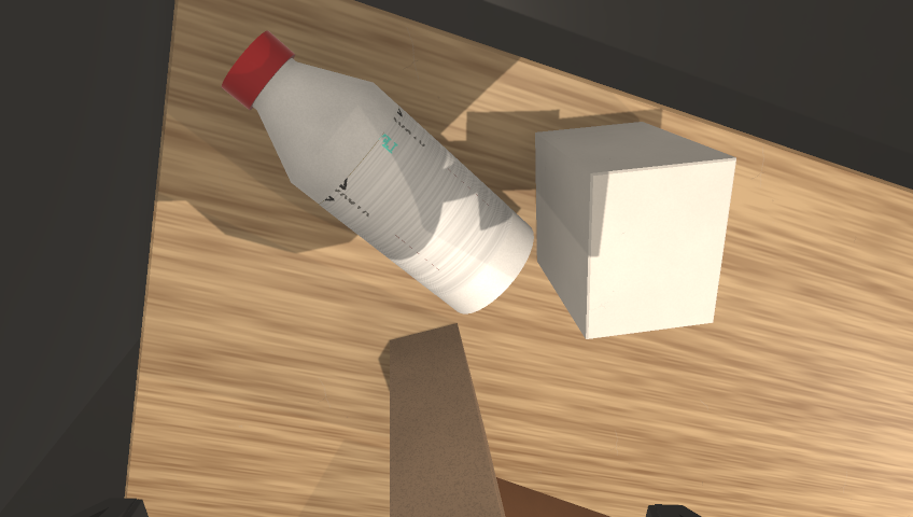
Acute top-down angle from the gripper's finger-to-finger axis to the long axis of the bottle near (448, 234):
43°
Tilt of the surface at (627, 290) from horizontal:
0°
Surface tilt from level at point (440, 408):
90°
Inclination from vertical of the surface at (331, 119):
56°
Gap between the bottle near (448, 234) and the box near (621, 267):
0.009 m
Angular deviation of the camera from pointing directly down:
25°
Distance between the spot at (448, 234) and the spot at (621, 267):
0.072 m
